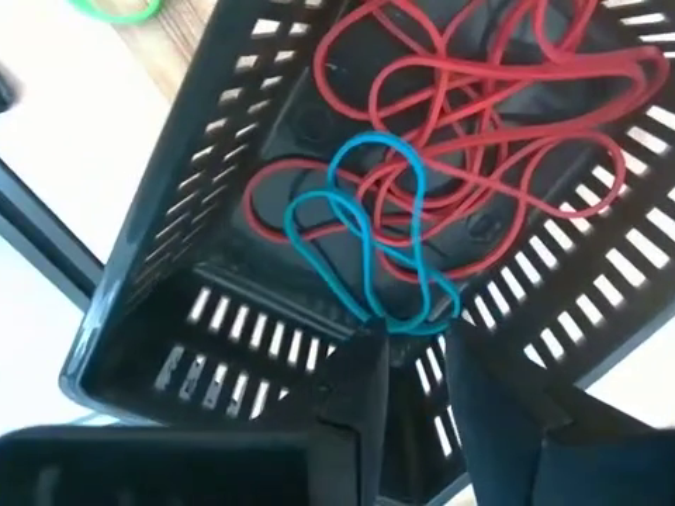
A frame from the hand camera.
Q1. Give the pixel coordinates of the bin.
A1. (x=190, y=267)

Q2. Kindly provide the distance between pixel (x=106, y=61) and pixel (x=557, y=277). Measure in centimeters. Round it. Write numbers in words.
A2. Fourteen centimetres

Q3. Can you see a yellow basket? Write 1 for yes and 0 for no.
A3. 0

